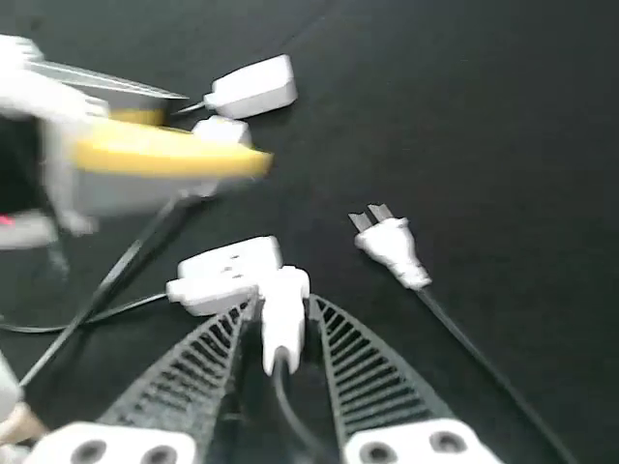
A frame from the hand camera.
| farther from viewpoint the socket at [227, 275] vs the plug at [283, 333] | the socket |
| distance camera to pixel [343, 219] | 24.5 centimetres |
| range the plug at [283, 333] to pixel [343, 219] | 13.9 centimetres |
